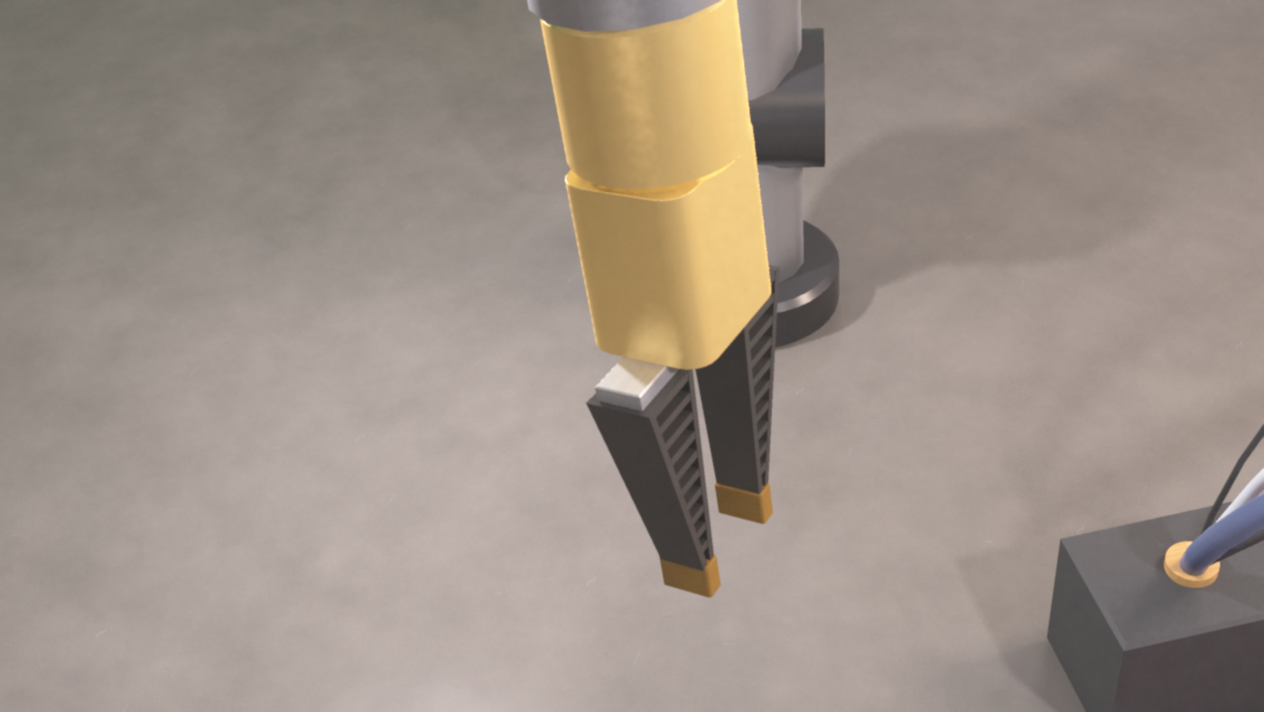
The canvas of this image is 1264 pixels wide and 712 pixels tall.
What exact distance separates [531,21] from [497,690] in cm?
68.5

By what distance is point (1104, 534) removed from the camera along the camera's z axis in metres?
0.777

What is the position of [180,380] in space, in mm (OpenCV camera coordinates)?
(-288, 16, 1038)

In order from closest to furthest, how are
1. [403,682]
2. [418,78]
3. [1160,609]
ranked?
[1160,609], [403,682], [418,78]

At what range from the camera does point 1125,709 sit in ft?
2.485

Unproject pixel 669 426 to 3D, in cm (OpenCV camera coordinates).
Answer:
(1.2, 2.3, 51.7)

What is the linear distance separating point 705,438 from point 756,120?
18.8 cm

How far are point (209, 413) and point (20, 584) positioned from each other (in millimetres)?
157

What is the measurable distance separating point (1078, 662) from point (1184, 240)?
383 millimetres

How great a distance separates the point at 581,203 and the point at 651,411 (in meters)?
0.067

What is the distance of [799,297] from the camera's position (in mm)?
997

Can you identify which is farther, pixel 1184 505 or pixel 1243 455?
pixel 1184 505

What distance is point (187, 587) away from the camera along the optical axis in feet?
2.964

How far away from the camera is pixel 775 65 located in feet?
2.957

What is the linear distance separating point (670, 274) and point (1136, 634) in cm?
36.0

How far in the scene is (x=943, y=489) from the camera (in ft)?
2.999

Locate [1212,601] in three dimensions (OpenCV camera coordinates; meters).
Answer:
(0.265, 0.112, 0.742)

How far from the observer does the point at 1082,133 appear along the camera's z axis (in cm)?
116.5

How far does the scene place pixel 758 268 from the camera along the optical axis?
20.46 inches

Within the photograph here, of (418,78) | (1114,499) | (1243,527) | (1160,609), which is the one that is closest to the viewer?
(1243,527)

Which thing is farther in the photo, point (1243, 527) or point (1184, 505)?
point (1184, 505)

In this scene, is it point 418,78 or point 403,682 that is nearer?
point 403,682

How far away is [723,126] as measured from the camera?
0.469m
